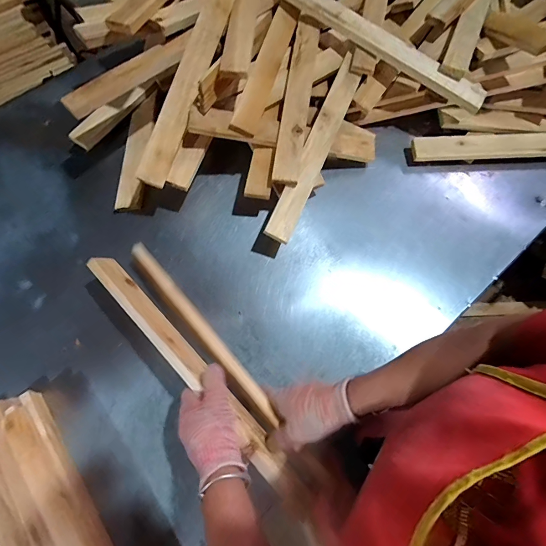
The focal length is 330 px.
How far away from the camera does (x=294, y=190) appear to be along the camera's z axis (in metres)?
0.627

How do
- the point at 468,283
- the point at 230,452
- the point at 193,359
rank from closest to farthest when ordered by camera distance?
the point at 230,452
the point at 193,359
the point at 468,283

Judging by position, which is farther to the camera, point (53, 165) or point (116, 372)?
point (53, 165)

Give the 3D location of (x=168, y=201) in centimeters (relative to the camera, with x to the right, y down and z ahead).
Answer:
(-21.8, -15.1, 69.3)

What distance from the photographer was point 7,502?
0.478m

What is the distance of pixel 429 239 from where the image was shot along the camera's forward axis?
69.6 centimetres

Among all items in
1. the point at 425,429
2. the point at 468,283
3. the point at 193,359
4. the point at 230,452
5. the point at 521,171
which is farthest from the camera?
the point at 521,171

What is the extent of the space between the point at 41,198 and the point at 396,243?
75.0cm

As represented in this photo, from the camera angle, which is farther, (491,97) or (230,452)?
(491,97)

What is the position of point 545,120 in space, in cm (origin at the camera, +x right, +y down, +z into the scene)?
(63.6, -35.7, 77.0)

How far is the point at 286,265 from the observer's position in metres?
0.659

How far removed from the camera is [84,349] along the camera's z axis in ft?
1.967

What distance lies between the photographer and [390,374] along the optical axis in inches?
16.79

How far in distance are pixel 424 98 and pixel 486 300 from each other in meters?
1.129

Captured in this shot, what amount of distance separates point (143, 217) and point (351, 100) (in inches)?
19.62

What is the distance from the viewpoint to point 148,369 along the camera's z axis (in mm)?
589

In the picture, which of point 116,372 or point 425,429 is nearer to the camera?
point 425,429

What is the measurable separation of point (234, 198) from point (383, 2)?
56.2 cm

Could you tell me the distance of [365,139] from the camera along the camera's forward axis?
734mm

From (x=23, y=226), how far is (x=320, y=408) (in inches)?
26.81

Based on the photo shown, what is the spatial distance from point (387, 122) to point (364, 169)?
6.03 inches

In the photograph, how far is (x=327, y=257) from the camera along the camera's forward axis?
669 mm

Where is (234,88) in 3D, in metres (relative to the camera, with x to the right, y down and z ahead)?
(-0.079, -0.379, 0.679)
